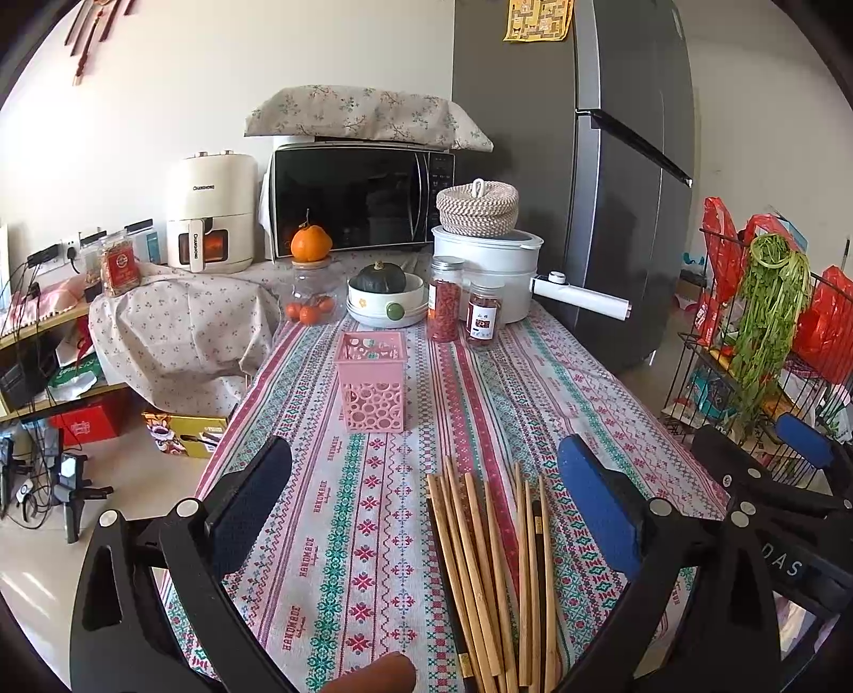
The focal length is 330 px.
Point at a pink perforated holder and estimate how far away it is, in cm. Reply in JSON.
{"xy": [365, 376], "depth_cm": 35.3}
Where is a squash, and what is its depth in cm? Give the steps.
Location: (380, 277)
Opposite edges: (354, 277), (405, 277)
Size in the image = 405 − 354 = 51 px
Actual size ≈ 10.6 cm
Distance from the camera = focal length × actual size / size in the image = 330 × 10.6 / 51 = 68.6 cm
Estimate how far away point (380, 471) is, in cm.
33.5
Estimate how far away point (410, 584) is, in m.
0.215
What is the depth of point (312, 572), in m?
0.216
